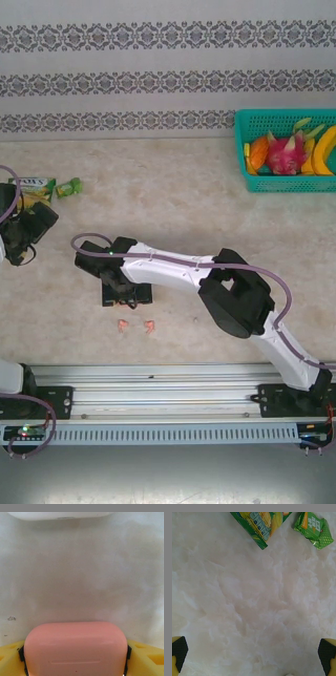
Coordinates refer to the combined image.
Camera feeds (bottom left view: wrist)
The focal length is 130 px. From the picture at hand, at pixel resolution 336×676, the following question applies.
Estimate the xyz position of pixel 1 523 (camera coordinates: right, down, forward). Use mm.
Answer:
(-41, -36, 67)

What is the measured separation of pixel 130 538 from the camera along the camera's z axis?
0.073m

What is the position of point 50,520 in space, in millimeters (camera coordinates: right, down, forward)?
(-16, -37, 68)

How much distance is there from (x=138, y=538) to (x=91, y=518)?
28 millimetres

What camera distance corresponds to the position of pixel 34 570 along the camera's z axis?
75 millimetres

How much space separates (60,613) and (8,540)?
0.050m

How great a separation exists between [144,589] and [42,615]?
6.4cm

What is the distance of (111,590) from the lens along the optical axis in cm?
8.1

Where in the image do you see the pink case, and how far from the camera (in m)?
[75,648], 0.069 m

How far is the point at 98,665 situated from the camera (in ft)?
0.235

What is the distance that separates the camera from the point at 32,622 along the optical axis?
3.35 inches

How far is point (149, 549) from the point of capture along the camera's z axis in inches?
2.97

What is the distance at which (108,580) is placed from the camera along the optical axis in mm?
80

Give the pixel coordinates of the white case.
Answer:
(58,514)

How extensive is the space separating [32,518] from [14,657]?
6.9 cm

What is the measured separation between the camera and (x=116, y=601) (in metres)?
0.084
